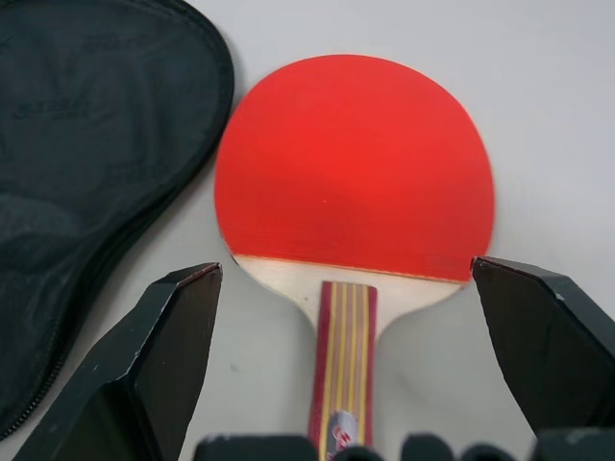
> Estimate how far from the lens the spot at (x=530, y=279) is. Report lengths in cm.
7.7 centimeters
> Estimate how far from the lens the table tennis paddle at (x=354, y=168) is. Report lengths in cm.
20.3 centimeters
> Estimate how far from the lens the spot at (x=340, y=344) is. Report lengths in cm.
15.7 centimeters
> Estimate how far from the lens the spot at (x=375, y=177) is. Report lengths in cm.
20.2 centimeters
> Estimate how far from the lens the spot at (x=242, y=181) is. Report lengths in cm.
19.6 centimeters
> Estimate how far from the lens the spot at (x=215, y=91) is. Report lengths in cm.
22.2 centimeters
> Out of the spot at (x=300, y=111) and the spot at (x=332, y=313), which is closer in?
the spot at (x=332, y=313)
